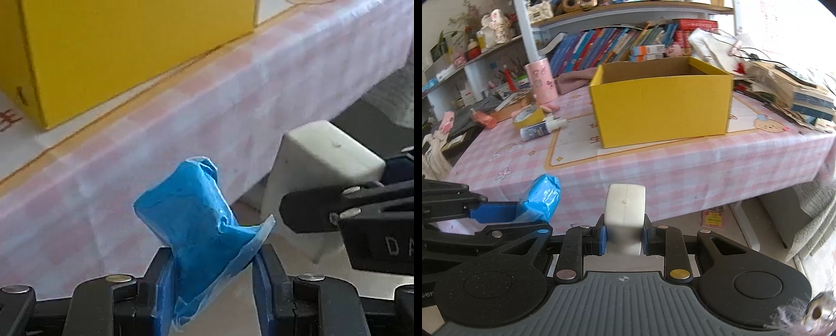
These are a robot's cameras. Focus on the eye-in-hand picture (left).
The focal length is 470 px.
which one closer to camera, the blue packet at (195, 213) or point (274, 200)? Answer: Closer: the blue packet at (195, 213)
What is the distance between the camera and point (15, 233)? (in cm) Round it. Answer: It's 28 cm away.
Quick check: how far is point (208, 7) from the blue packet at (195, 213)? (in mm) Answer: About 286 mm apart.
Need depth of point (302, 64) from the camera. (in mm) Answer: It's about 468 mm away.
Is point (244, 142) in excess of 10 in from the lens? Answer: yes
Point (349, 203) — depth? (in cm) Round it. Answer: Roughly 15 cm from the viewpoint.
